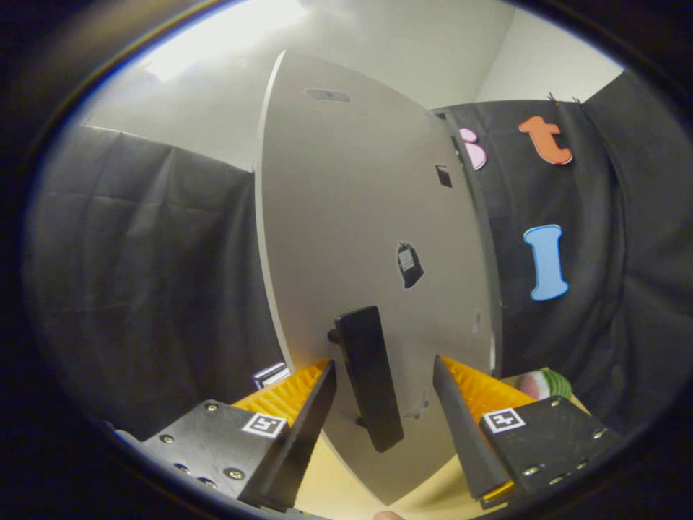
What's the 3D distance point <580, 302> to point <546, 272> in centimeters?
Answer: Just about 22.9 cm.
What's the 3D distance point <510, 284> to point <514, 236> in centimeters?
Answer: Just about 19.6 cm.
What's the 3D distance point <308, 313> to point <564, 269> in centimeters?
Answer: Just about 89.8 cm.
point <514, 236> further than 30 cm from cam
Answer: yes
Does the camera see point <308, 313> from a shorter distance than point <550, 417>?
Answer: no
